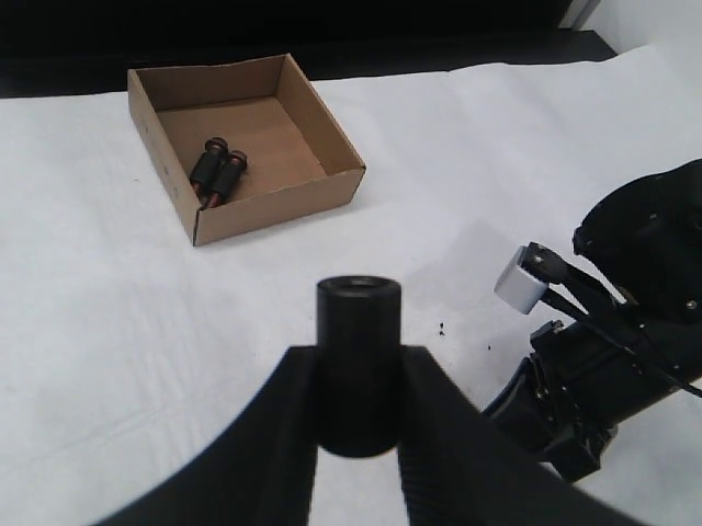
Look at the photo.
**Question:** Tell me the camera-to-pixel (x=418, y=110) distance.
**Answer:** Along the camera's viewing axis, pixel (x=418, y=110) is 59.8 centimeters out.

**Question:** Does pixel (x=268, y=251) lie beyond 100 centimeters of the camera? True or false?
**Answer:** false

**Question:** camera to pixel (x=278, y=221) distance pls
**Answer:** Pixel (x=278, y=221) has a depth from the camera of 45.0 centimeters.

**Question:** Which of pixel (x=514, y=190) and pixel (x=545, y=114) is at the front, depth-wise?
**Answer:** Of pixel (x=514, y=190) and pixel (x=545, y=114), nearest the camera position is pixel (x=514, y=190).

